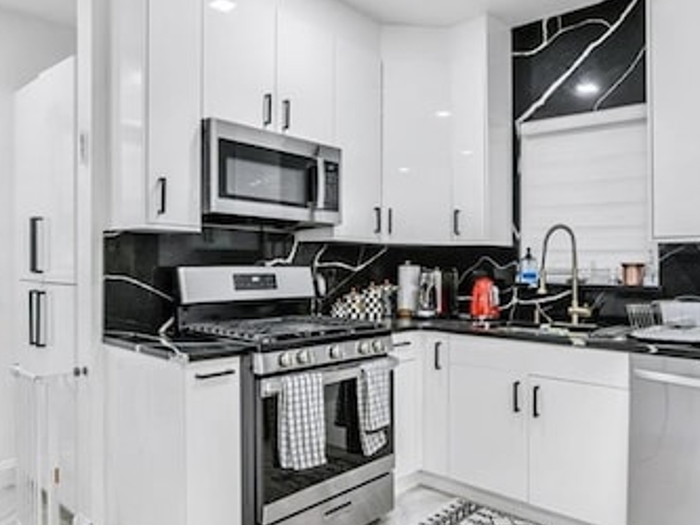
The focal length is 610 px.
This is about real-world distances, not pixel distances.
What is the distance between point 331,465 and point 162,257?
1.19m

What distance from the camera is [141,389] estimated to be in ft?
7.88

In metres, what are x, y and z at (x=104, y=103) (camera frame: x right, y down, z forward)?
(-0.99, -0.65, 2.60)

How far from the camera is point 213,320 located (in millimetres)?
2970

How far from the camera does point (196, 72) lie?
2.62m

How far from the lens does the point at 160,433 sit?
229 centimetres

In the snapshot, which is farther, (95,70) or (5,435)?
(5,435)

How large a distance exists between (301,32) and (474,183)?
3.96 feet

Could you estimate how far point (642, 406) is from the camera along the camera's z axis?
2324 mm

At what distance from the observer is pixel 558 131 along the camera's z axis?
10.9 ft

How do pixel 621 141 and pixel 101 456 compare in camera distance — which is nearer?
pixel 101 456

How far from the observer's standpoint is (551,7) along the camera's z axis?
128 inches

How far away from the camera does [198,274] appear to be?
2876 mm

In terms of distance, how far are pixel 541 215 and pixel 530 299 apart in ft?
1.61

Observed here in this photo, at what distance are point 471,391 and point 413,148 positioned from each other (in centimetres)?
142

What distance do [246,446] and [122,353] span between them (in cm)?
63

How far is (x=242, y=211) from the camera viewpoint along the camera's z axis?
8.93 feet

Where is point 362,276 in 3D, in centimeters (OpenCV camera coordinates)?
(9, 8, 372)

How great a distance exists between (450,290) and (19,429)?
7.63ft

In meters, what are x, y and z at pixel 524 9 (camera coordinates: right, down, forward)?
(0.97, -1.40, 3.29)

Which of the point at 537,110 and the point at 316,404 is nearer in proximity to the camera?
the point at 316,404
